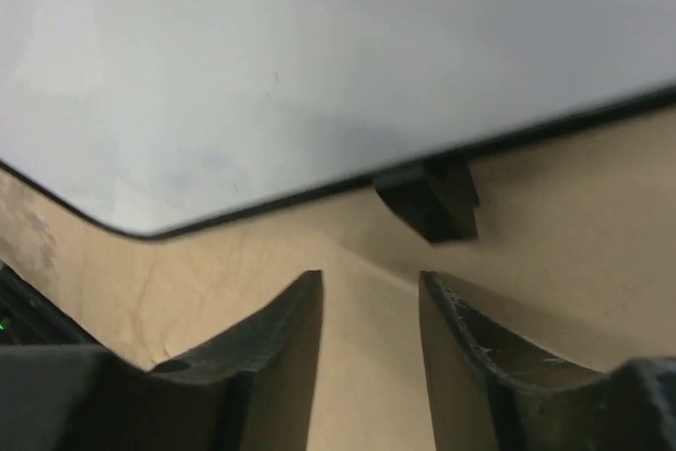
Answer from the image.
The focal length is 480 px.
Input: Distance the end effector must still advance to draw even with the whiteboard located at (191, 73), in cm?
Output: 0.9
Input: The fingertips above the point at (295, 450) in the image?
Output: yes
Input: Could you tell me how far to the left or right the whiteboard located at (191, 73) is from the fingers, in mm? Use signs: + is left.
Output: 39
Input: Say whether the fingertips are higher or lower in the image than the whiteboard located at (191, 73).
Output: lower
